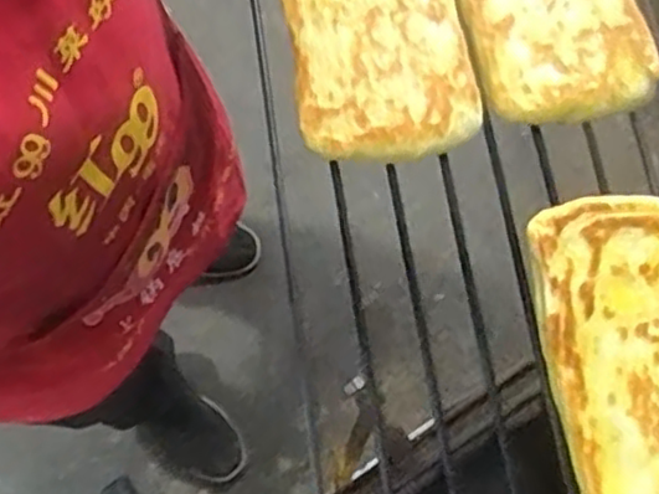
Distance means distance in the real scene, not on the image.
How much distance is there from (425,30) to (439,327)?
0.952 m

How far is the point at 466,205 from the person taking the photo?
1.399m

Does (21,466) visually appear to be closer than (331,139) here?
No

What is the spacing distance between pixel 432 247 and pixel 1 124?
108.2 cm

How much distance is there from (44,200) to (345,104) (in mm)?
164

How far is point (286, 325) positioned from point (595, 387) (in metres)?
0.921

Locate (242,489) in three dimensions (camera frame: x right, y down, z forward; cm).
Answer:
(-13.2, 36.7, 126.3)

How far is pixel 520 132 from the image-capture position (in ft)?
4.426

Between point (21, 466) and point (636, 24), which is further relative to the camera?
point (21, 466)

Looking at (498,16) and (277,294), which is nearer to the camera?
(498,16)

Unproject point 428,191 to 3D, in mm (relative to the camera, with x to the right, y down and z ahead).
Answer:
(168, -94, 1393)

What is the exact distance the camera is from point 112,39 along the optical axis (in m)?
0.404

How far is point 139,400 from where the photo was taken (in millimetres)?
1156

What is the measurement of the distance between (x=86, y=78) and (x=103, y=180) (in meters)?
0.069

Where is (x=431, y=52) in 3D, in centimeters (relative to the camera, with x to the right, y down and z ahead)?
(5.6, -10.7, 44.8)

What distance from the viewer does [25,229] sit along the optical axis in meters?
0.396

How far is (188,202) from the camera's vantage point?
0.654 meters

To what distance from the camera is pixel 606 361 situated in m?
0.415

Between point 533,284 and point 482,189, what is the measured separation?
968 mm

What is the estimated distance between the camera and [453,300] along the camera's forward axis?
54.11 inches

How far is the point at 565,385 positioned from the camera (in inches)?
16.35
